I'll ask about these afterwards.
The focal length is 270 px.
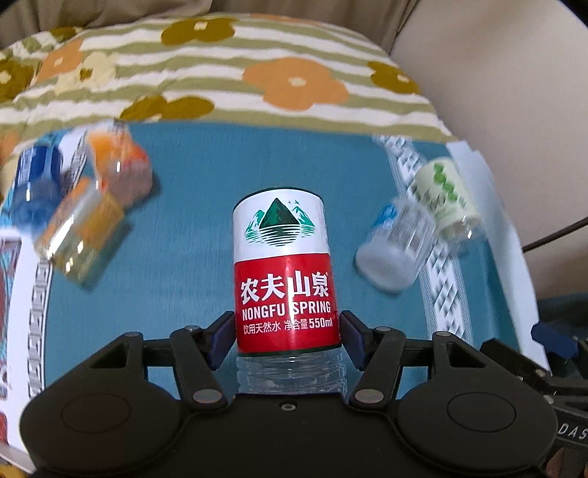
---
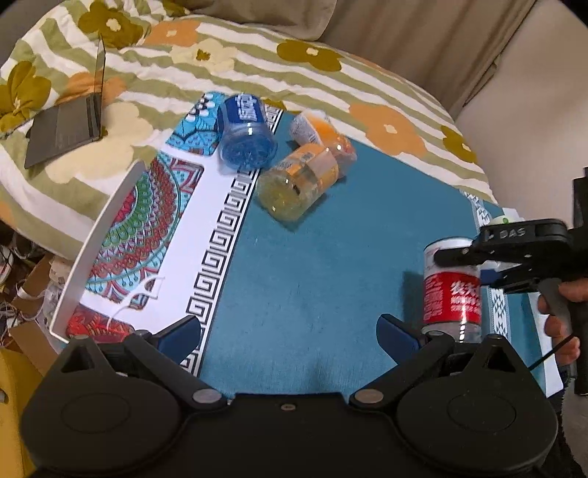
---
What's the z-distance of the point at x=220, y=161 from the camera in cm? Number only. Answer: 31.9
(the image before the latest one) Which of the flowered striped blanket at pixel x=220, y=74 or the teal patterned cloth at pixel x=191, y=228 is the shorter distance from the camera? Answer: teal patterned cloth
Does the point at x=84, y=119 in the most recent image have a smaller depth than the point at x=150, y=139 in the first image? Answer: no
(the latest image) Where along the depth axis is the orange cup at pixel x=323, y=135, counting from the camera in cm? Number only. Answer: 31.0
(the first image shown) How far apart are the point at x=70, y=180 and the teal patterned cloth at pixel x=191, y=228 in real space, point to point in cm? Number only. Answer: 17.2
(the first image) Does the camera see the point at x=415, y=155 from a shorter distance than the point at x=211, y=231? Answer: no
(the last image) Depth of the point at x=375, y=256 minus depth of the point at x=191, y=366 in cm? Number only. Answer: 10.9
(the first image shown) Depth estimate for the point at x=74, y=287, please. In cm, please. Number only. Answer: 20.3
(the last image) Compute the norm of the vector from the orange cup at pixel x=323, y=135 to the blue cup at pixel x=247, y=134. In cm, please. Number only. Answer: 9.6
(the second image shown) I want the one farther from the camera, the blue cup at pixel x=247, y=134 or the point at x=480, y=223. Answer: point at x=480, y=223
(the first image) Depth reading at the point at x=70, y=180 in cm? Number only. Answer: 23.5
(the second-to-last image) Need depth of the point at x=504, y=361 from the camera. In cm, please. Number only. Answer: 11.9
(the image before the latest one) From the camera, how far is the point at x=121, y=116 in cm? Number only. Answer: 51.8
